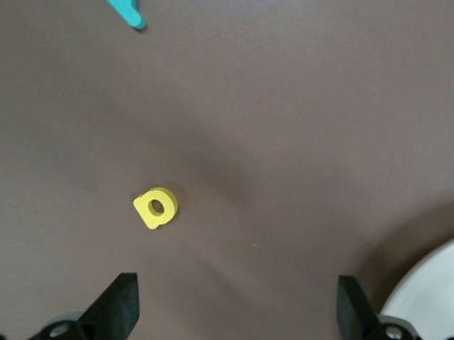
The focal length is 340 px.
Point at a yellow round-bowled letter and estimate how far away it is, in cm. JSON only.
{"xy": [157, 208], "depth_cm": 23.1}
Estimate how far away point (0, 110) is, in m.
0.22
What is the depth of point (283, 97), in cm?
21.3
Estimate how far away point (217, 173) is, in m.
0.23
